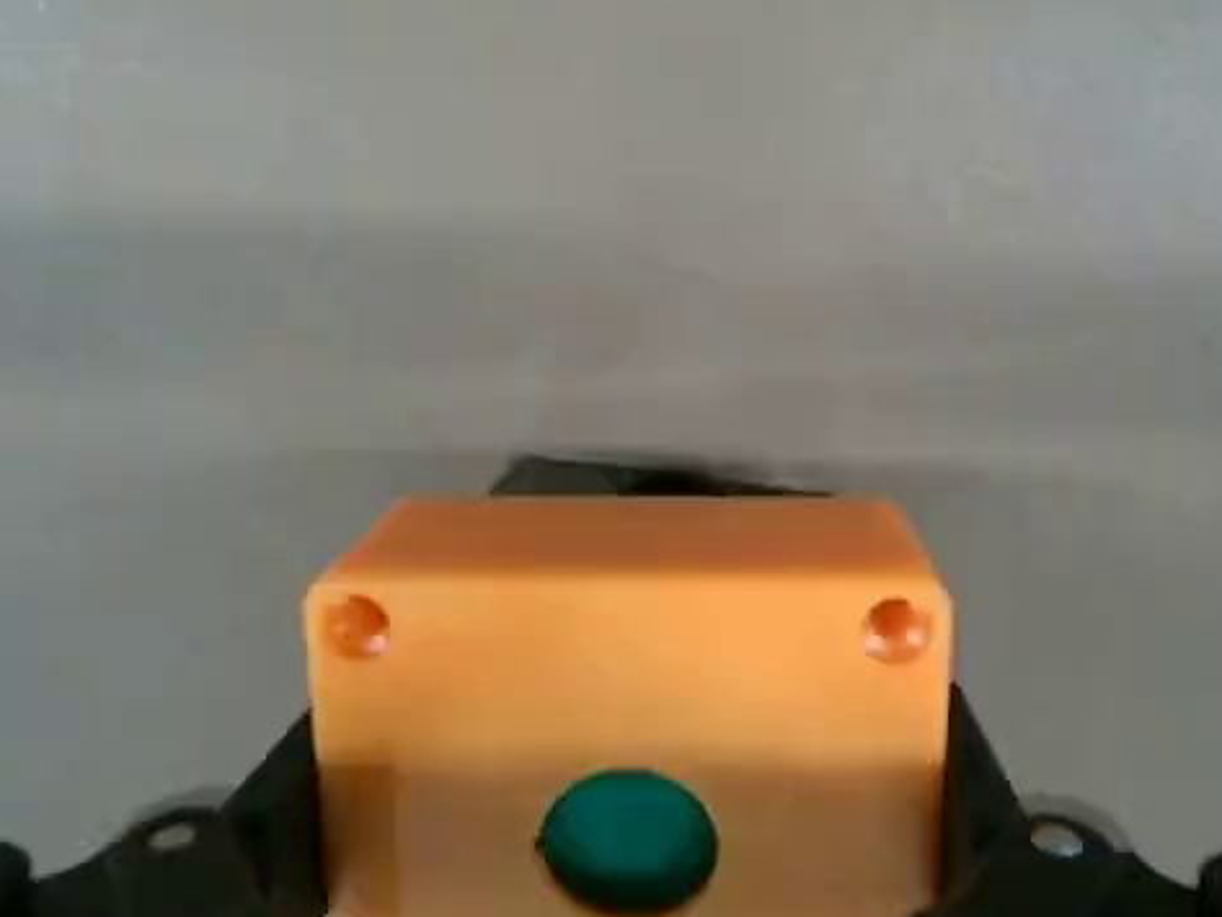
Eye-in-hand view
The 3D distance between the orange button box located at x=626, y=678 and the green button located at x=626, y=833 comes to 2.0 centimeters.
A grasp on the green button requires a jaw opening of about 2.2 centimeters.
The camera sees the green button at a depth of 12.0 centimeters.
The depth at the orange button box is 11.6 centimeters.
